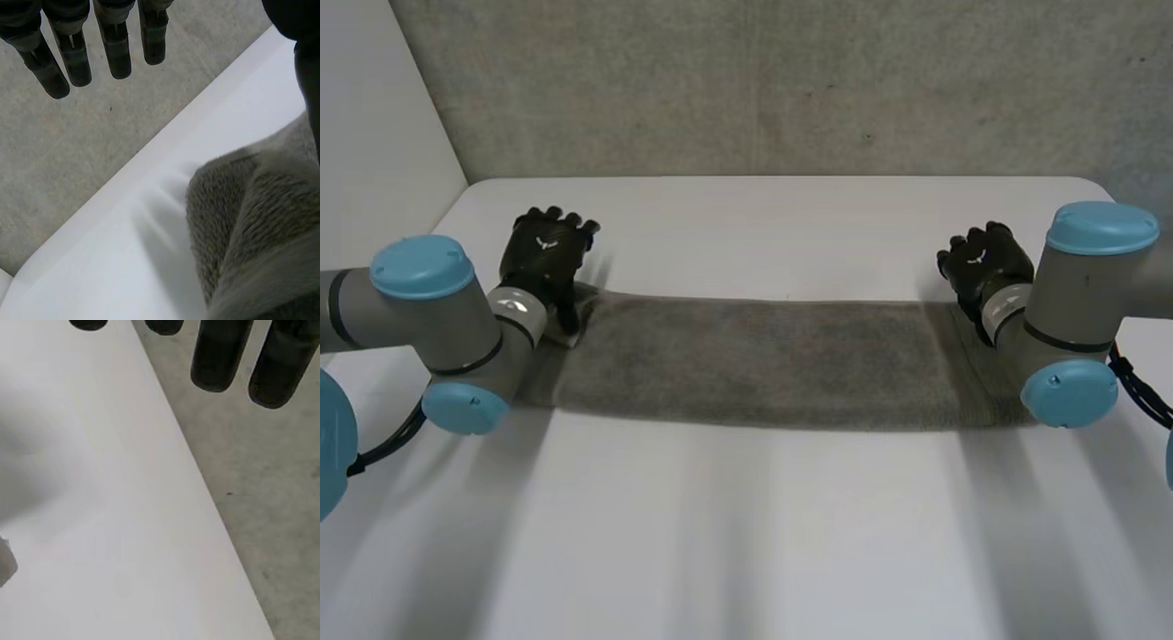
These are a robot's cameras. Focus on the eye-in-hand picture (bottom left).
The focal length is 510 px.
Prompt: Depth check: which is nearer the camera, pixel [298, 520] or pixel [140, 578]?
Response: pixel [140, 578]

Prompt: Let me check the distance from pixel [157, 339] to pixel [298, 520].
Response: 23.3 centimeters

Prompt: Estimate depth: pixel [225, 431].
Response: 54.7 centimeters

Prompt: whether pixel [193, 514] is farther from the viewer than pixel [247, 590]
(Y/N)
Response: N

Prompt: Find the distance between pixel [302, 425] and the camera.
Response: 52.7 centimeters

